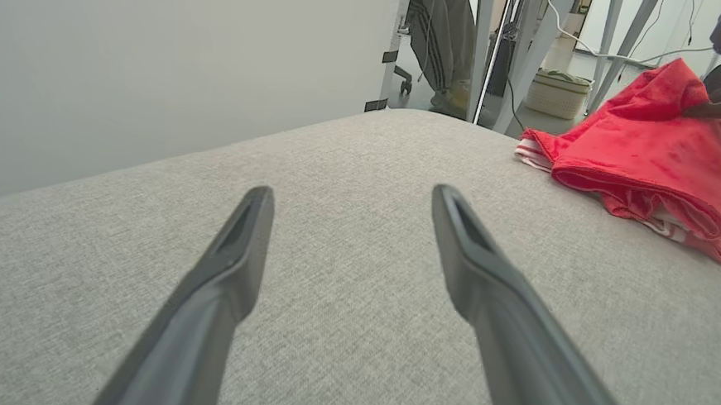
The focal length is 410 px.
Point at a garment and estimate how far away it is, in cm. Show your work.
Position in the image: (670, 165)
Edges: (618, 216), (699, 80)
Size in pixels = sqrt((699 - 618)^2 + (216 - 80)^2) = 158 px
True size ≈ 13.7 cm
Depth = focal length * true size / size in pixels = 410 * 13.7 / 158 = 35.6 cm
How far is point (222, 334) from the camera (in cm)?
7.2
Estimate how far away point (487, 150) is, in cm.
43.4
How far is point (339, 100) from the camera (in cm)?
71.5
